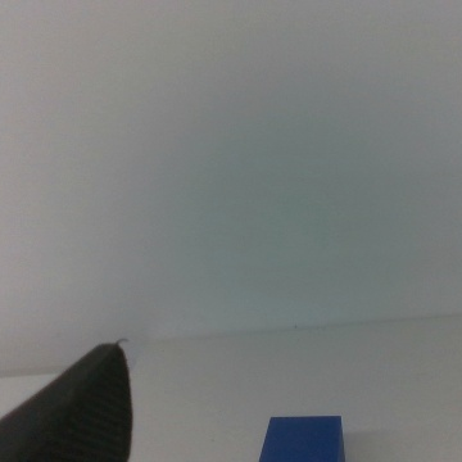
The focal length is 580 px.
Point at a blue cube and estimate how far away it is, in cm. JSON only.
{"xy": [304, 435], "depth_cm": 38.7}
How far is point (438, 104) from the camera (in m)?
0.58
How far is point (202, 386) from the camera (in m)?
0.57
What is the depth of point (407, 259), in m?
0.63
